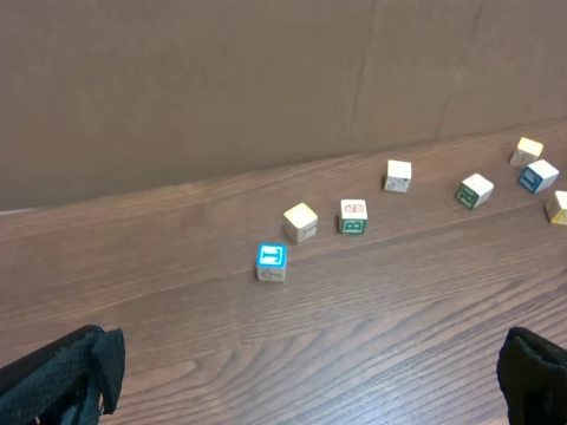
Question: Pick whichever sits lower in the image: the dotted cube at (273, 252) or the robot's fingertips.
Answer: the robot's fingertips

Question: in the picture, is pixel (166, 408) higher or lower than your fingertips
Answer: lower

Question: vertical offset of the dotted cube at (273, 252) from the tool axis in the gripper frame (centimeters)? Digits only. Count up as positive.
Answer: -15.2

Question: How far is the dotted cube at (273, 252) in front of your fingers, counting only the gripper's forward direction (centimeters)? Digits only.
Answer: 29.0

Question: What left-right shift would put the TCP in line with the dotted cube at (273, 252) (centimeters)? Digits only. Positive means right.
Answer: -2.2

